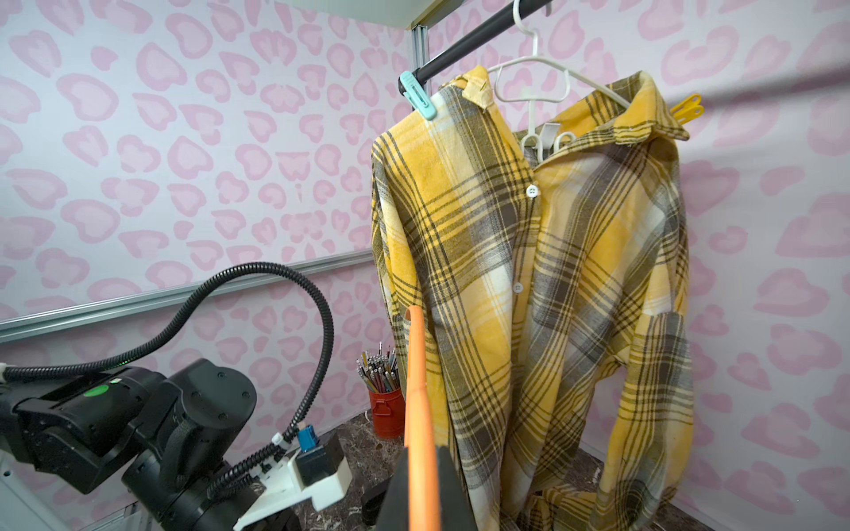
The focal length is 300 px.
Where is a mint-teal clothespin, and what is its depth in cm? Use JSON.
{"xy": [416, 97], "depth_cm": 30.6}
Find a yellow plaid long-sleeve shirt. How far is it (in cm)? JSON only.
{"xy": [528, 275], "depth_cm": 35.9}
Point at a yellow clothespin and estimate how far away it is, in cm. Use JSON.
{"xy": [687, 107], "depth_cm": 31.6}
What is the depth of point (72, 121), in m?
0.50
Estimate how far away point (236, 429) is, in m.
0.25
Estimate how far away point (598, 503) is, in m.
0.39
